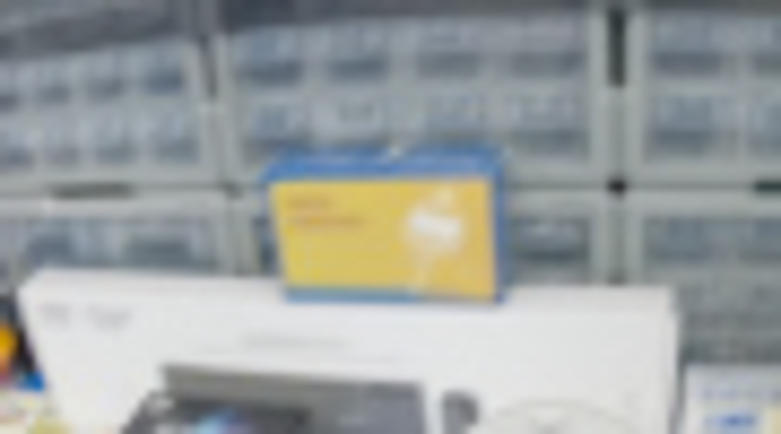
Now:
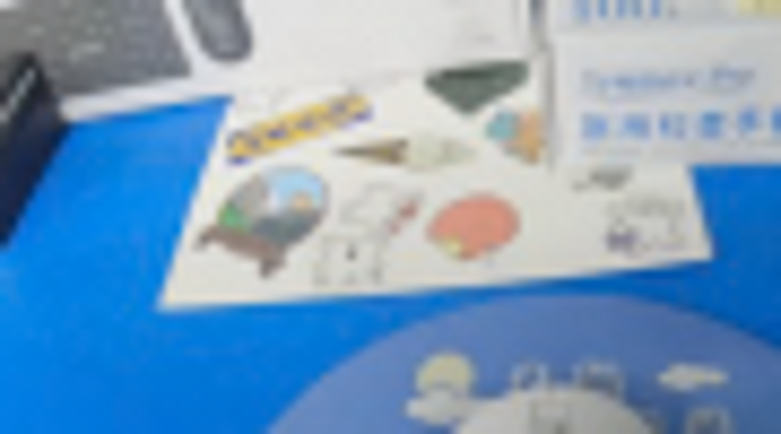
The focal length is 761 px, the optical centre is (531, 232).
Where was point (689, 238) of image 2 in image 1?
out of view
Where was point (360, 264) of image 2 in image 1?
out of view
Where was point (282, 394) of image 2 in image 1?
out of view
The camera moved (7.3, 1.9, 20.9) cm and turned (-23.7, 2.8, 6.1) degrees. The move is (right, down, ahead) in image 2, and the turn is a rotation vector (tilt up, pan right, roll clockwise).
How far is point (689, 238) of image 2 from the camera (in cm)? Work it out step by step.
Same point in image 1: out of view, so can't triangulate
Estimated depth ≈ 26.8 cm
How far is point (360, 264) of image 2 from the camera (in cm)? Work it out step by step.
Same point in image 1: out of view, so can't triangulate
Estimated depth ≈ 27.5 cm
